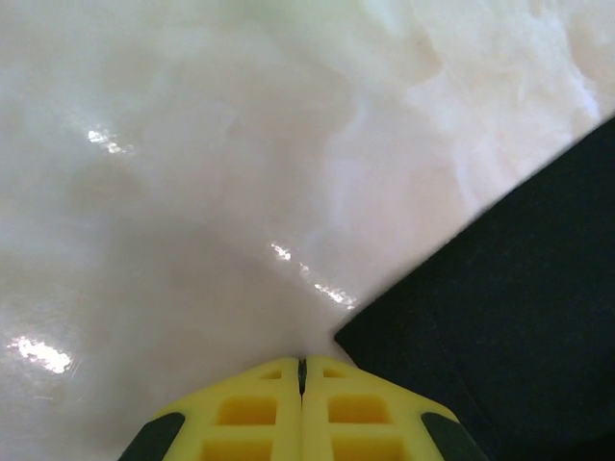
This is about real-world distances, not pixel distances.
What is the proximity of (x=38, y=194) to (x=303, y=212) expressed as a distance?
5.4 centimetres

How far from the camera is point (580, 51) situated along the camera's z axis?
104 mm

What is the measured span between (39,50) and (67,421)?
2.97 inches

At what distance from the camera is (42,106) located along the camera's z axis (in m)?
0.07

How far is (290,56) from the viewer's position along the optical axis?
0.272 ft

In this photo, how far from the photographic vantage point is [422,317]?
9.7 centimetres

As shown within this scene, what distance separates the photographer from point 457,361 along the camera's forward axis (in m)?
0.10

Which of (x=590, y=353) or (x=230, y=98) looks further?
(x=590, y=353)

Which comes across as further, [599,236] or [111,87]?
[599,236]

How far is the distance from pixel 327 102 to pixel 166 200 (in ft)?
0.14

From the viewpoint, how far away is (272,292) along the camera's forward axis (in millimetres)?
88

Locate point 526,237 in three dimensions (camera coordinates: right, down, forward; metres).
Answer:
(0.060, 0.002, 0.103)

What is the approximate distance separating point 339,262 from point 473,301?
0.127ft

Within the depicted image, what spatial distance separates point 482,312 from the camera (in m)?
0.10

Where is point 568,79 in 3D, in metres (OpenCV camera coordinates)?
(0.071, -0.041, 0.104)

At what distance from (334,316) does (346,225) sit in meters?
0.02

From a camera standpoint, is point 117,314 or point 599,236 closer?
point 117,314

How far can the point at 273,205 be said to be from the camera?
86 millimetres

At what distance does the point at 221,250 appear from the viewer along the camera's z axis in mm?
84

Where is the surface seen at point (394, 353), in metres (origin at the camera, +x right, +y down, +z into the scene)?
(0.022, 0.031, 0.096)

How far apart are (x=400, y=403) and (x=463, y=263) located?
0.05 metres
